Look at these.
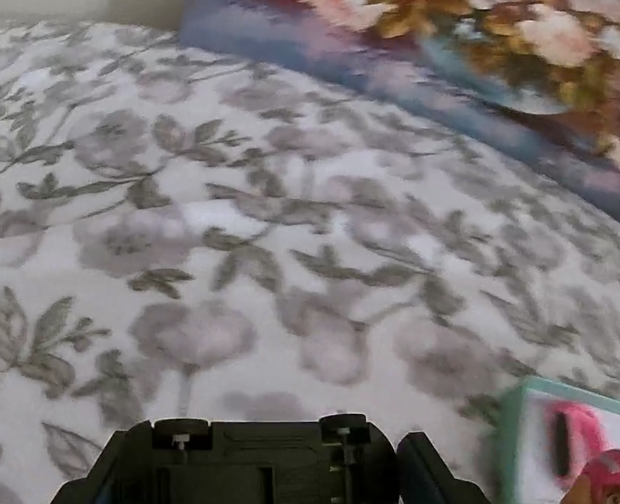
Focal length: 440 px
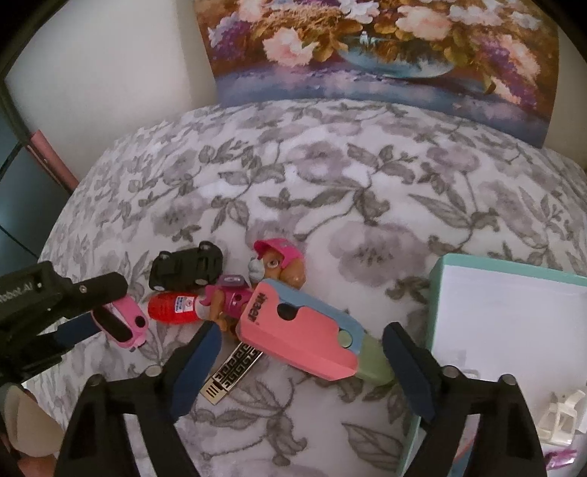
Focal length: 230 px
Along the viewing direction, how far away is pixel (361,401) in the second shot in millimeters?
approx. 117 mm
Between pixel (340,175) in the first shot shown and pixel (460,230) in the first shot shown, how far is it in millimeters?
approx. 105 mm
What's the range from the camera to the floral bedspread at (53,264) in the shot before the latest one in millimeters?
approx. 238 mm
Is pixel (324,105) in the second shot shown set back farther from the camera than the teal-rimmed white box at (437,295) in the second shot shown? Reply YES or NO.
YES
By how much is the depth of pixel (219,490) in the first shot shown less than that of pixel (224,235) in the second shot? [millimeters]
123 mm
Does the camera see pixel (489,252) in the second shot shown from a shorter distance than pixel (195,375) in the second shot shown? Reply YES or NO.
NO
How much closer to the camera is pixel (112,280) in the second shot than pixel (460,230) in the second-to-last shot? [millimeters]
222 mm
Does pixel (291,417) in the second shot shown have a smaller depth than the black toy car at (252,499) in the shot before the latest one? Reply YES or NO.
NO
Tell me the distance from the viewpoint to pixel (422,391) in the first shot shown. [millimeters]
approx. 249 mm
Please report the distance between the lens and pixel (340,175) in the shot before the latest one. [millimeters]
approx. 341 mm
